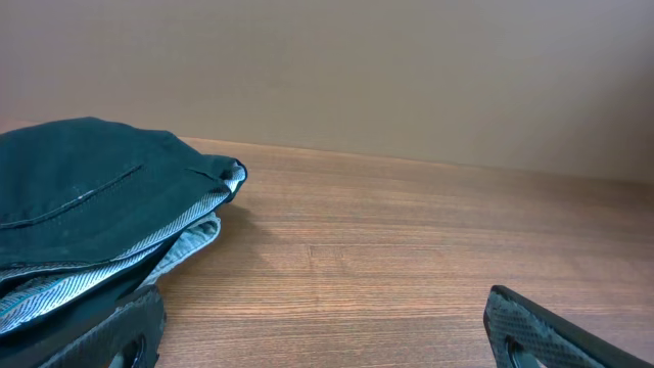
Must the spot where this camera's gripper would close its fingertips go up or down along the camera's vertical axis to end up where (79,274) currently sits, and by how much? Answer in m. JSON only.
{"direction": "down", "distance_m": 0.024}

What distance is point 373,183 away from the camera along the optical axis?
55.6 cm

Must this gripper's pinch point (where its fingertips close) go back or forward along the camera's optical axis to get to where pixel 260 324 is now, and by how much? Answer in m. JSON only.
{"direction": "forward", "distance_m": 0.189}

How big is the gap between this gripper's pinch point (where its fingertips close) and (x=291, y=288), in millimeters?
243

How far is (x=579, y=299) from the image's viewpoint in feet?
1.291

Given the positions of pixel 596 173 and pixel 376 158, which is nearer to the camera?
pixel 376 158

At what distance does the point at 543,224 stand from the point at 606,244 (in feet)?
0.319

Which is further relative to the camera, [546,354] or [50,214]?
[50,214]

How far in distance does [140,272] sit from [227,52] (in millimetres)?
384

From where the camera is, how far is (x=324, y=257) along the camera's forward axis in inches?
14.80

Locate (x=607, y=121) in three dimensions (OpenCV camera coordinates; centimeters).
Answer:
(59.9, -13.7, 70.2)

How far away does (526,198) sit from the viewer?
0.618 metres

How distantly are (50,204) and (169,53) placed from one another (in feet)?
1.056

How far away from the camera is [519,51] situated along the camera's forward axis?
588 mm

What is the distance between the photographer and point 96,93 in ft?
1.713

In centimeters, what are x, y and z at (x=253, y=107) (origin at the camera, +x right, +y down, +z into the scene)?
(-12.7, -13.4, 57.3)

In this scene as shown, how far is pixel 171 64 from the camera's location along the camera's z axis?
516 millimetres

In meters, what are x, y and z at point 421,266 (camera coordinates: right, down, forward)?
(0.111, 0.096, 0.393)

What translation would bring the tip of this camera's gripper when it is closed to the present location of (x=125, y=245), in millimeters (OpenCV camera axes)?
(-145, 10, 142)

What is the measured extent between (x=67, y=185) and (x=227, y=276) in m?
0.163

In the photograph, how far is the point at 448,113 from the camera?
0.635m

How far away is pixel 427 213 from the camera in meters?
0.504

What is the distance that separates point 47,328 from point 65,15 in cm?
46.5

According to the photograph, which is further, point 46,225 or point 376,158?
point 376,158

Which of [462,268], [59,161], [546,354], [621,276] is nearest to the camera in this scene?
[546,354]

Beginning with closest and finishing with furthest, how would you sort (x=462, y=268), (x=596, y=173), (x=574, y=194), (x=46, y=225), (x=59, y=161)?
(x=46, y=225)
(x=59, y=161)
(x=462, y=268)
(x=574, y=194)
(x=596, y=173)

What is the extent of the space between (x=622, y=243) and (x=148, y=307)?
27.51 inches
